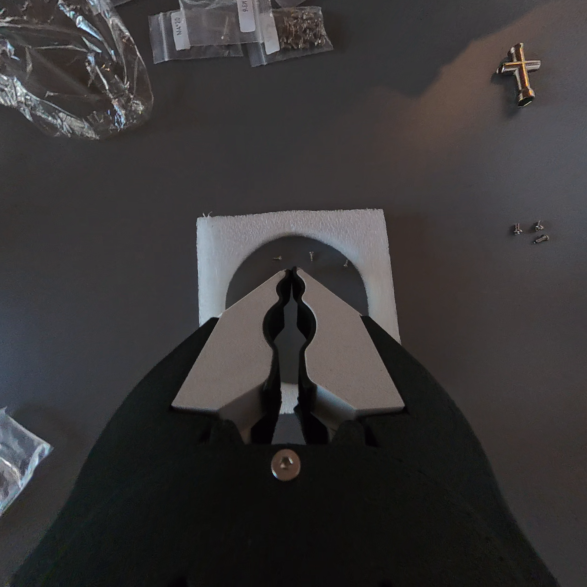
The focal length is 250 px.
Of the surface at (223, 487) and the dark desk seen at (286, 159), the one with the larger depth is the dark desk seen at (286, 159).
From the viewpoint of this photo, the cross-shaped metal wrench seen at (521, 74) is 18.0 cm away.
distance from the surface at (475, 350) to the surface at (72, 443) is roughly 24.9 cm
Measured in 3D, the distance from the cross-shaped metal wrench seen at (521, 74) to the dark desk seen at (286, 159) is 18.5 cm.
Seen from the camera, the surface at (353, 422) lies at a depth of 6.1 cm.
